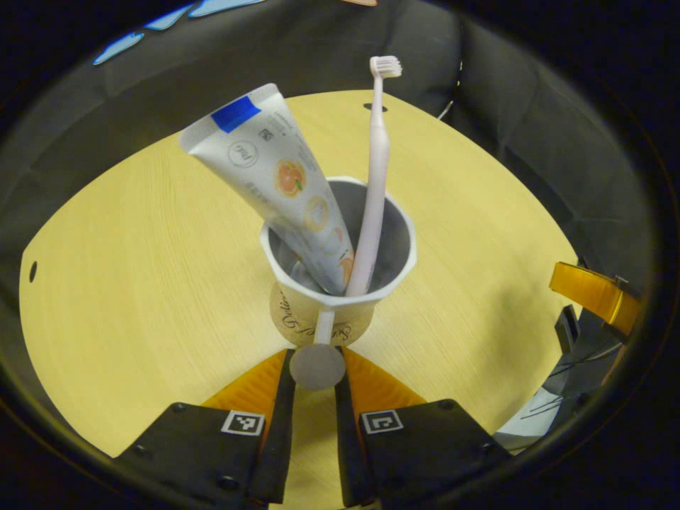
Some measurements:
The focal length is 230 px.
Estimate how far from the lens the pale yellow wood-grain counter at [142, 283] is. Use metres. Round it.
approximately 0.19 m
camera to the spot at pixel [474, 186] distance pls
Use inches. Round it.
approximately 12 in
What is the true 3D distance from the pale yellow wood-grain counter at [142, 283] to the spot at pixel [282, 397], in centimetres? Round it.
approximately 24 cm
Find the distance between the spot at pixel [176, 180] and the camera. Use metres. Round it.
approximately 0.27 m
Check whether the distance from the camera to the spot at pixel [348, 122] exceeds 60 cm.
no
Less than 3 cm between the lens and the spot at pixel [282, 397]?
no
